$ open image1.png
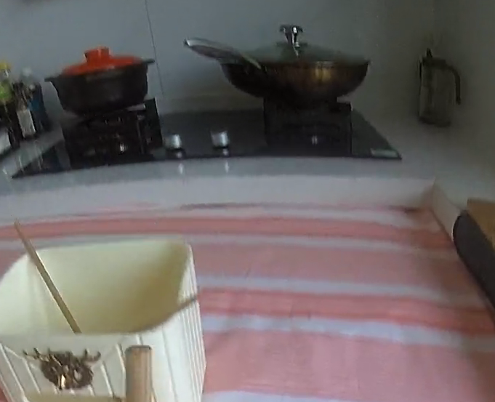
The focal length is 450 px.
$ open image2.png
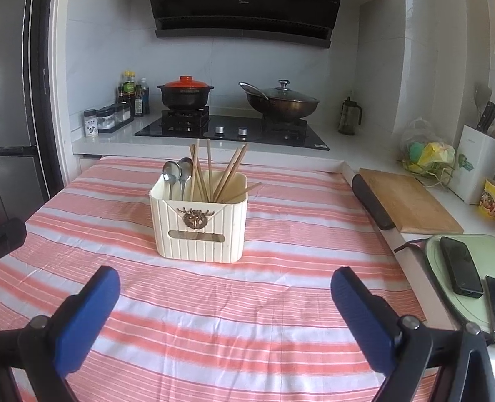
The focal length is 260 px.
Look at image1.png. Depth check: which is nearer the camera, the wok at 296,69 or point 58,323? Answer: point 58,323
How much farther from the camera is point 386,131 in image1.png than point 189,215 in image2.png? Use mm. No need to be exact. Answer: 593
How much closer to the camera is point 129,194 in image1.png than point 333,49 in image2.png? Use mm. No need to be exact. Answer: 415
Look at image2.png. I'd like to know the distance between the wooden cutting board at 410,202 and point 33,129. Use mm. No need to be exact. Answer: 1325
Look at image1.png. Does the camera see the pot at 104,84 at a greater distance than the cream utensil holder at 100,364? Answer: yep
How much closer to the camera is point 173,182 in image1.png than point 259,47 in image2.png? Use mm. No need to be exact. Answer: 442
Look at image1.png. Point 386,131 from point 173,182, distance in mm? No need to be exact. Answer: 534
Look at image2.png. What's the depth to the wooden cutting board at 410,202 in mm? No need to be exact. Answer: 572
